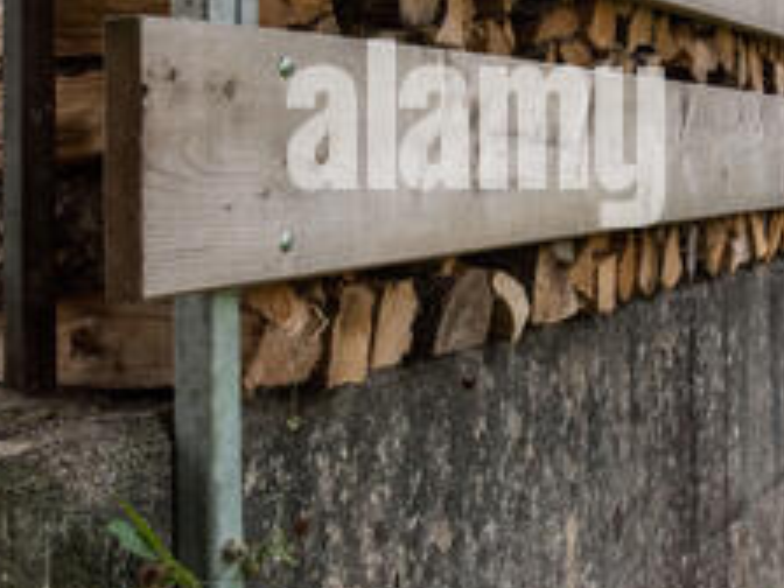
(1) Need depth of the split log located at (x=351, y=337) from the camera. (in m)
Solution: 1.44 m
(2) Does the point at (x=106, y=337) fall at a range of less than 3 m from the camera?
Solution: yes
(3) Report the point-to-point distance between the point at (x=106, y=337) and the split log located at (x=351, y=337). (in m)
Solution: 0.20 m
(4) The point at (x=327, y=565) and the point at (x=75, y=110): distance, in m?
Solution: 0.43 m
